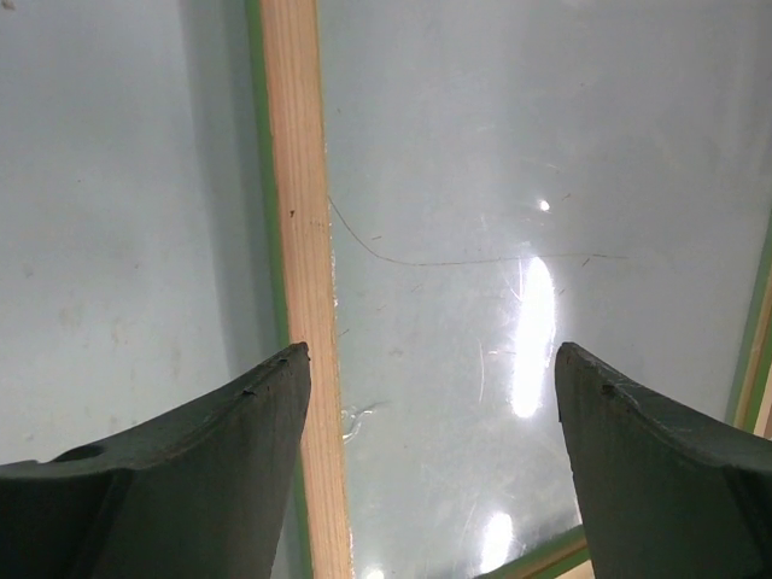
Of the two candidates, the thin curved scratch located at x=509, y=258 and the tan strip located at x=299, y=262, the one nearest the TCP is the tan strip.
